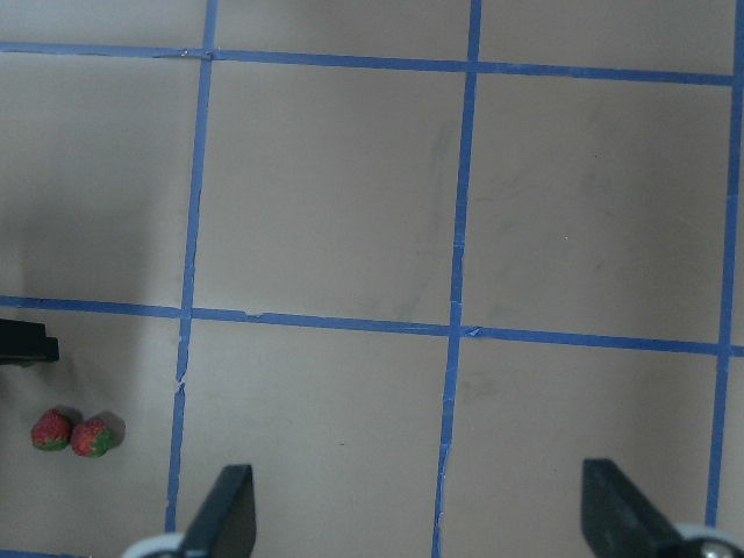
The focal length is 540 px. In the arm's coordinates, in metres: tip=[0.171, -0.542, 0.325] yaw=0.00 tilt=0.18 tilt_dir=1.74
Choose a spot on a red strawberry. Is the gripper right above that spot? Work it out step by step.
Red strawberry: at (50, 433)
Spot straight below the gripper: (403, 371)
Gap right in the image ~ -0.310 m
Gap up in the image ~ -0.047 m
Image right, in the arm's axes = (cos(yaw), sin(yaw)) = (cos(0.00), sin(0.00)) = (1.000, 0.000)
Image up, in the arm's axes = (-sin(yaw), cos(yaw)) = (0.000, 1.000)
Move = gap right * image right + gap up * image up = -0.310 * (1.000, 0.000) + (-0.047) * (0.000, 1.000) = (-0.310, -0.047) m
New position = tip + move = (0.171, -0.542) + (-0.310, -0.047) = (-0.139, -0.589) m
Distance to move = sqrt((-0.310)**2 + (-0.047)**2) = 0.314 m
Lined up (within 0.02 m)? 0.314 >= 0.02, so no
